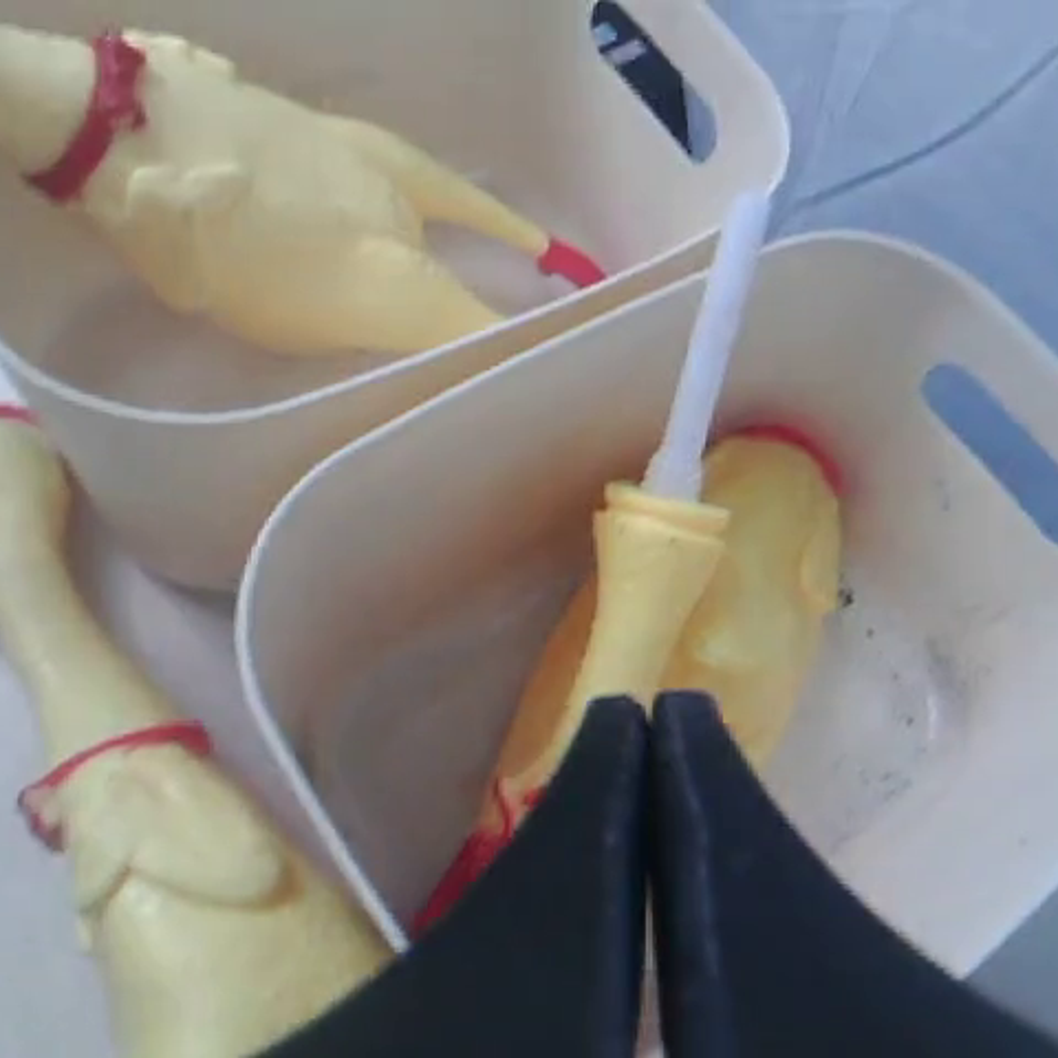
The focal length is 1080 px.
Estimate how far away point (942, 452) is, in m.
0.36
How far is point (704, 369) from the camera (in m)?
0.31
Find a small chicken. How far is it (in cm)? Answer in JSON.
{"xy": [267, 214], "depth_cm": 32.7}
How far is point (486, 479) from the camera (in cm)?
31.0
